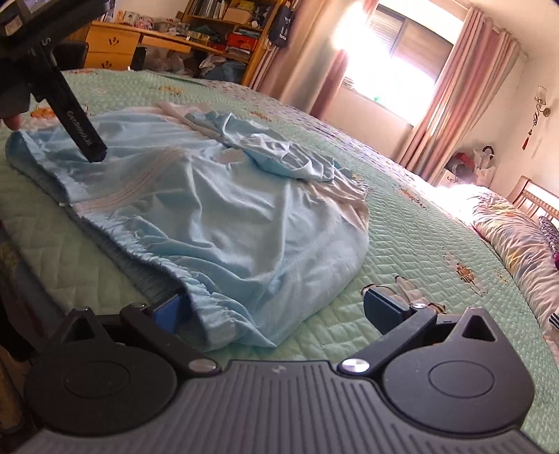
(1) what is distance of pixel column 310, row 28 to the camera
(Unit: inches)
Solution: Roughly 75.5 inches.
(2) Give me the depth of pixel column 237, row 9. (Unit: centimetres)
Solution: Roughly 175.7 centimetres.
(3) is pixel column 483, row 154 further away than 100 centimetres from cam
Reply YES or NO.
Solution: YES.
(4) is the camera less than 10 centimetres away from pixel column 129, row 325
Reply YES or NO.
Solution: YES.
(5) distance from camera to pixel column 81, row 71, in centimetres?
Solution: Roughly 51.5 centimetres.
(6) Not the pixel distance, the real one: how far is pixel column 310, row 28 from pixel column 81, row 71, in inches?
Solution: Roughly 85.5 inches.
